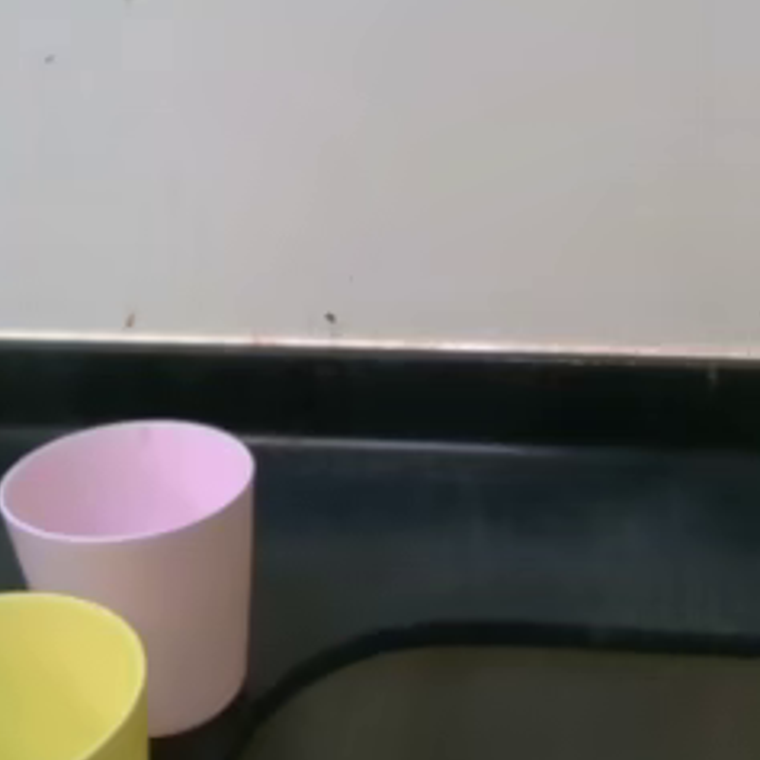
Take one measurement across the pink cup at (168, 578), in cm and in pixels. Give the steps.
Real size ~ 6.6 cm
Opposite edges: (27, 578), (251, 578)
Size in pixels = 251 - 27 = 224 px
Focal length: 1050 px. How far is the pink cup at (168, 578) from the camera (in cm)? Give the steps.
Distance = focal length * real size / size in pixels = 1050 * 6.6 / 224 = 30.9 cm
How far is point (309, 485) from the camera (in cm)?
47.0
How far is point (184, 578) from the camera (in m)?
0.304
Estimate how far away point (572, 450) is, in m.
0.495
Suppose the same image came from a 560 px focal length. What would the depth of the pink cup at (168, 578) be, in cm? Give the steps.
Distance = focal length * real size / size in pixels = 560 * 6.6 / 224 = 16.5 cm
